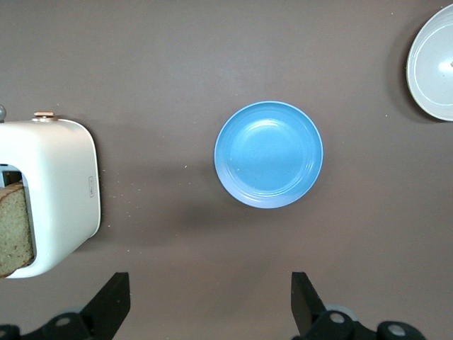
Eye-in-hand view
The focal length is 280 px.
If the white toaster were picked up and set down at the blue plate at pixel (x=267, y=152), which way would it have moved across the image: left or right? Right
Should the gripper move up or down in the image if it needs to get closer to the blue plate at pixel (x=267, y=152)? Up
